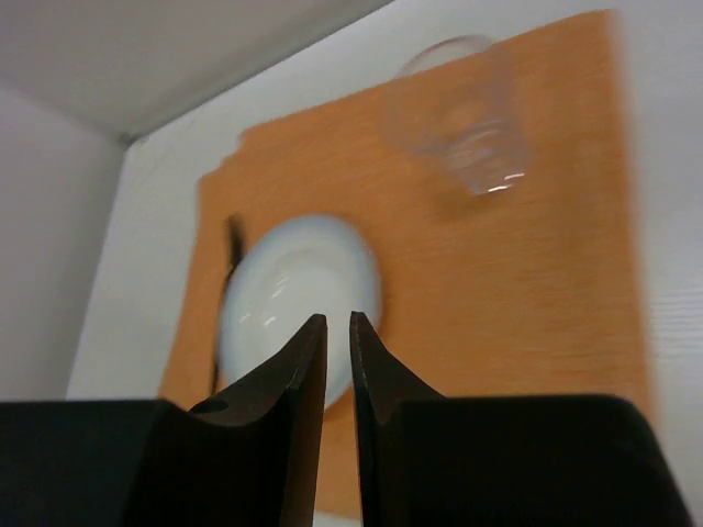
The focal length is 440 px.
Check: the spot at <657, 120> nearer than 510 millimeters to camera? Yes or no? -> Yes.
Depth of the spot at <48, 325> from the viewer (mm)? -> 710
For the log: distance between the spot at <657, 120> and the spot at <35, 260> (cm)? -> 83.8
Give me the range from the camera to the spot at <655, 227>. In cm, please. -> 26.8
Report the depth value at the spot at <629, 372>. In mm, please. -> 239
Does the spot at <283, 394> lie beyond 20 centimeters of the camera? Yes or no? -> No.
